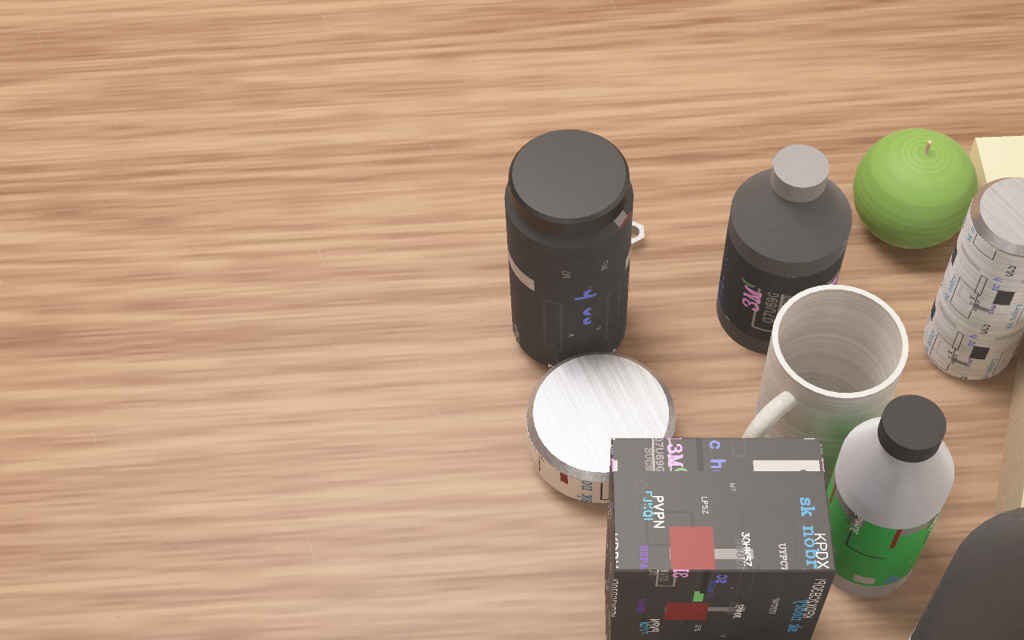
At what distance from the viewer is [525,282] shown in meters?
0.81

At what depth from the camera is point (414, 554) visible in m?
0.82

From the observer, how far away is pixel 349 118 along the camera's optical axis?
1.00 meters

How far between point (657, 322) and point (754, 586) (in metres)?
0.28

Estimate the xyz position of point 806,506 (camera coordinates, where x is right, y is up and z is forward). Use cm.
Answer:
(13.1, -8.4, 64.9)

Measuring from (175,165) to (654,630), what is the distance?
19.00 inches

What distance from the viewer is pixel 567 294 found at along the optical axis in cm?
80.5

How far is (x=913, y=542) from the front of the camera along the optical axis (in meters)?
0.74

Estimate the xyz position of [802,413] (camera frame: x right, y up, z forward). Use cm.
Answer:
(15.3, -4.9, 76.8)

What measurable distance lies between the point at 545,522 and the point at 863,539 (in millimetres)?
182

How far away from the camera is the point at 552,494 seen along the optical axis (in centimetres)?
83.5

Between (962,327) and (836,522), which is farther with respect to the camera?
(962,327)

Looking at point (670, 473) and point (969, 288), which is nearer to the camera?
point (670, 473)

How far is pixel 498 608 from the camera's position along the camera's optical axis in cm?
79.8

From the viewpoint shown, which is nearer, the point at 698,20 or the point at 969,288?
the point at 969,288

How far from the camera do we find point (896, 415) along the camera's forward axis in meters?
0.69

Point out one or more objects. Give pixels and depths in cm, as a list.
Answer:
- jar (569, 245): 76.9 cm
- bottle (780, 242): 79.8 cm

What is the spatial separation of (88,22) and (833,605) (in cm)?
66.5
